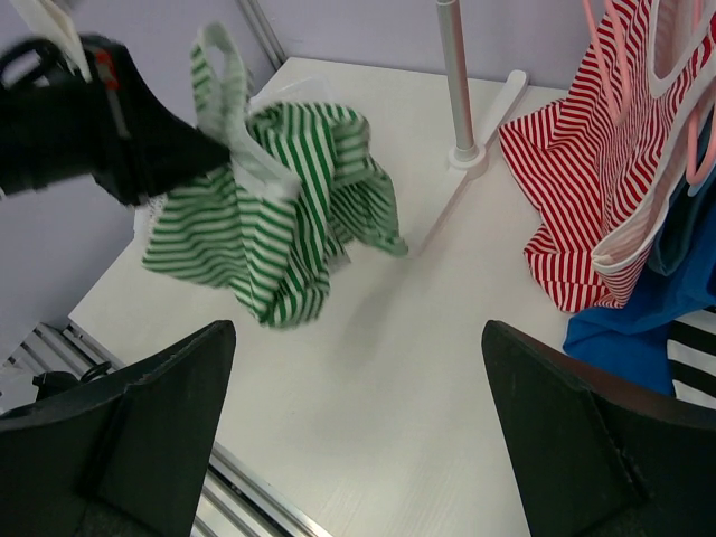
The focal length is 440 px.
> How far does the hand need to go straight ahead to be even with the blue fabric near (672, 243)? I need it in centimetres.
~16.4 centimetres
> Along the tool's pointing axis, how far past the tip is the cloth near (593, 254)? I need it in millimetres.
~143 millimetres
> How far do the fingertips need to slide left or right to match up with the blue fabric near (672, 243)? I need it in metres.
0.255 metres to the right
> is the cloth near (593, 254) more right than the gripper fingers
yes
